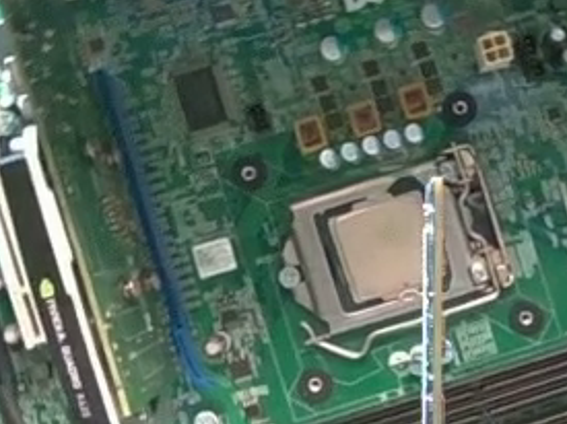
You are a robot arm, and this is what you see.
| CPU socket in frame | Yes |
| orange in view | No |
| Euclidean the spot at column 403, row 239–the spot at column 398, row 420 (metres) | 0.06 |
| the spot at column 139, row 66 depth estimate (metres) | 0.29 |
